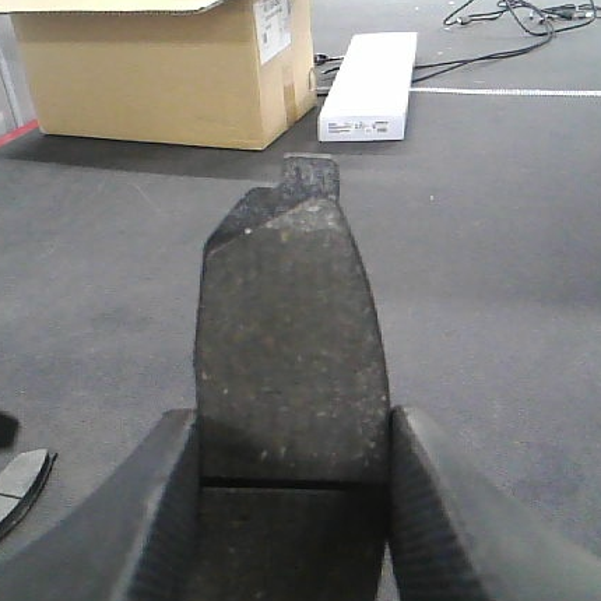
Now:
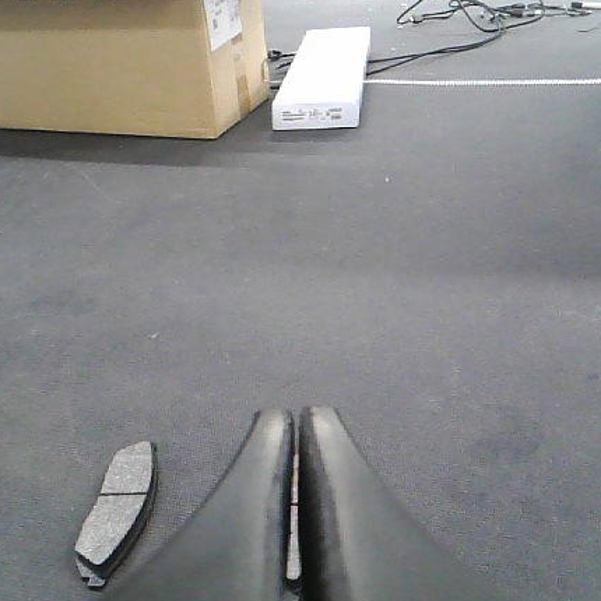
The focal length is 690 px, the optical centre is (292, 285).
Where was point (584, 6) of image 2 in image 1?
out of view
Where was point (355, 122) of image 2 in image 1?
[401, 134]
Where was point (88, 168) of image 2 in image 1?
[140, 179]
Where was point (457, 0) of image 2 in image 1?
[505, 1]
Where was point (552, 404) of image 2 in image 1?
[594, 445]
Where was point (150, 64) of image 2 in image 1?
[201, 77]
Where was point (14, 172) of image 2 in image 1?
[70, 181]
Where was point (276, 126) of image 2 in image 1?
[322, 137]
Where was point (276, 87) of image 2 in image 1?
[322, 94]
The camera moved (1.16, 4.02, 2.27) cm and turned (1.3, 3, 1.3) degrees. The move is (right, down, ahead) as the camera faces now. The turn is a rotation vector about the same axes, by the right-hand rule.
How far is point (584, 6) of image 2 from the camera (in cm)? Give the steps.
Match in image 1: out of view, so can't triangulate
Depth by eye ≈ 179.4 cm
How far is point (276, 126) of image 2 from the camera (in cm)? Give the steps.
Match in image 1: (322, 137)
Lens distortion: small
Corrected for the turn = (322, 137) rotated by (-1.3, -3, -1.3) degrees = (283, 153)
Shift in y = 153 - 126 = 27 px
Pixels from centre = 153 - 285 = -132 px
Depth = (focal length · move down - pixels from centre · move ahead) / shift = (690 · 4.02 - (-132) · 2.27) / 27 = (2773.8 - (-299.64)) / 27 = 3073.44 / 27 = 113.8 cm
